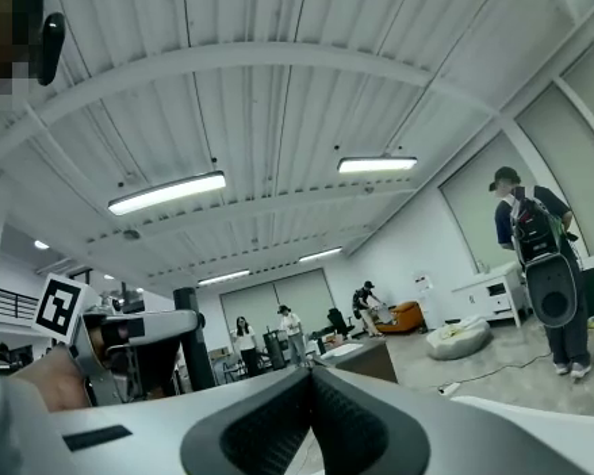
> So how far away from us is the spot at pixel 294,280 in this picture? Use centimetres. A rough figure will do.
502 cm
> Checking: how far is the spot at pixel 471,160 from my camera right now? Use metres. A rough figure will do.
2.65 m
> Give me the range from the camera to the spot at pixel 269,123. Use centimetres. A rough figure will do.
194 cm
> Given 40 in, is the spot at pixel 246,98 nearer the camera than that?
nope
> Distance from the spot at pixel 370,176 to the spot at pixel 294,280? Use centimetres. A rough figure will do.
302 cm
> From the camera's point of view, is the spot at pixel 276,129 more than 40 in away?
yep
